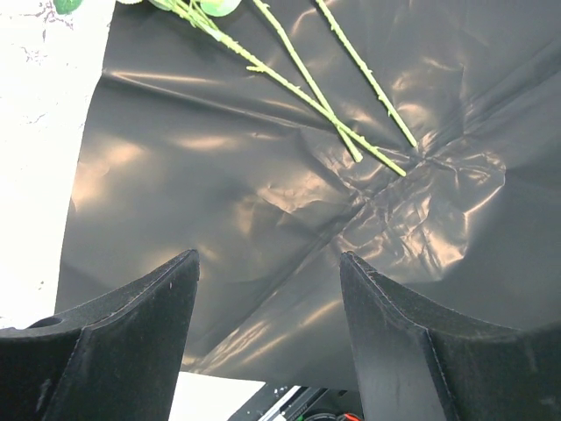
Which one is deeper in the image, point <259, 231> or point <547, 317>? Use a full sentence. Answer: Of the pair point <547, 317> and point <259, 231>, the one farther out is point <547, 317>.
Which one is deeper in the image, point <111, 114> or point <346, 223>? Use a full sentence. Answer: Of the pair point <346, 223> and point <111, 114>, the one farther out is point <346, 223>.
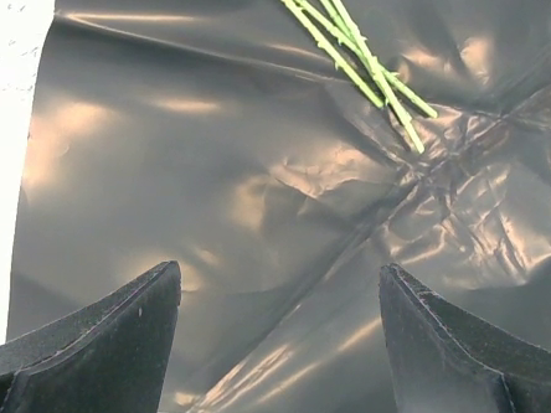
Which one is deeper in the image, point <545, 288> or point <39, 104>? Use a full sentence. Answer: Of the pair point <39, 104> and point <545, 288>, the one farther out is point <545, 288>.
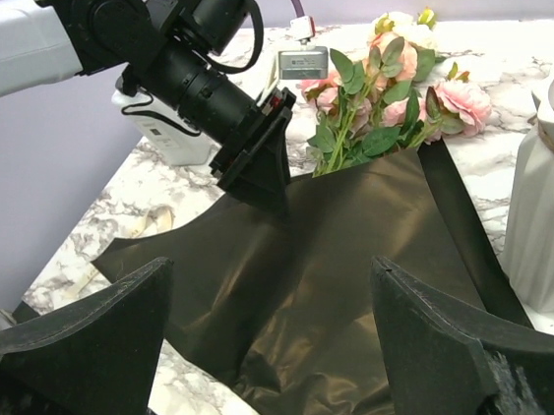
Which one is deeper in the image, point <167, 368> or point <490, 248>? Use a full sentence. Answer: Of the pair point <490, 248> and point <167, 368>, the one farther out is point <167, 368>.
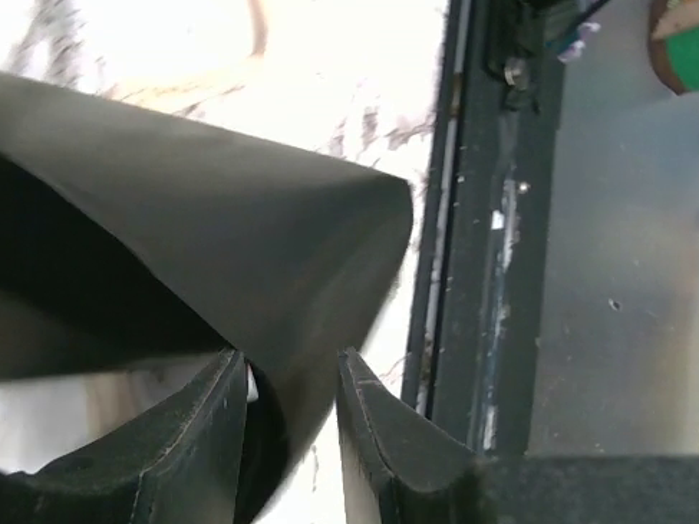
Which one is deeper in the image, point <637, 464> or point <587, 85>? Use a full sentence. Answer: Of the pair point <587, 85> and point <637, 464>, the one farther out is point <587, 85>.
